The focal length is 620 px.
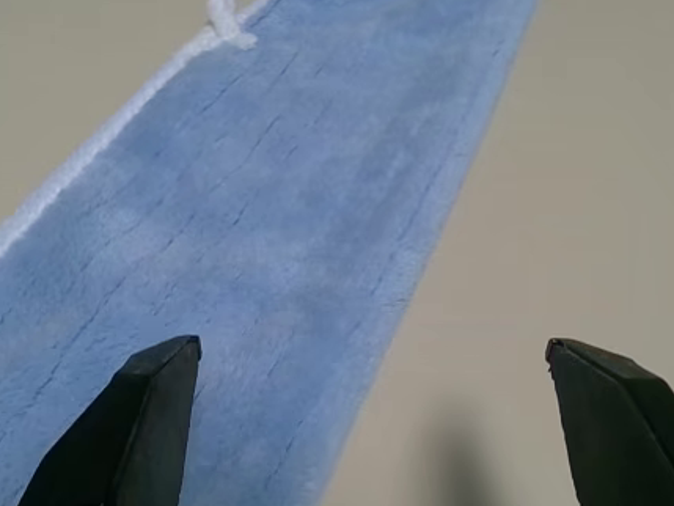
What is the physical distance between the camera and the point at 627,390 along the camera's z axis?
0.096 m

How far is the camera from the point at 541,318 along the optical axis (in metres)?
0.198

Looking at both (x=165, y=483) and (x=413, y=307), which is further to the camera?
(x=413, y=307)

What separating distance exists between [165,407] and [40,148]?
0.164 metres

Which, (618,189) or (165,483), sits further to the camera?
(618,189)

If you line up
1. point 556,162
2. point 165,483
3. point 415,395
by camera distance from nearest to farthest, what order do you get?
1. point 165,483
2. point 415,395
3. point 556,162

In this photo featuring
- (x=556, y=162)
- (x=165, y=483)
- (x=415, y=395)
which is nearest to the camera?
(x=165, y=483)

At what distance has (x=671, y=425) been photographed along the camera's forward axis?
88 millimetres

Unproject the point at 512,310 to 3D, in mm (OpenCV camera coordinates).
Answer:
(56, 19, 199)

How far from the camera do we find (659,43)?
31.7 cm

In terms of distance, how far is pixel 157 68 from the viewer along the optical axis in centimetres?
27.0

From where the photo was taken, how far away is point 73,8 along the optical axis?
11.82 inches

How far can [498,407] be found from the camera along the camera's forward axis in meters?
0.175

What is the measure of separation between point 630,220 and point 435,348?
9.7 centimetres

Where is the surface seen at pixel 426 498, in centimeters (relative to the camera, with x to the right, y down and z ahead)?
(2.3, 6.3, 15.7)

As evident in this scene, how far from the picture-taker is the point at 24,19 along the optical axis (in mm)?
291

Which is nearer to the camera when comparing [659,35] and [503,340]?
[503,340]

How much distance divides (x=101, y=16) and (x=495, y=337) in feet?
0.771

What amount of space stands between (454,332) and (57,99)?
0.183 metres

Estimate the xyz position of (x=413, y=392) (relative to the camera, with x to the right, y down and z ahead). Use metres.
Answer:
(0.022, 0.040, 0.177)

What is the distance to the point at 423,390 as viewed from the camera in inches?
7.00

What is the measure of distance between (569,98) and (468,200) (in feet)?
0.285

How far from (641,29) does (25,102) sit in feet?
0.960
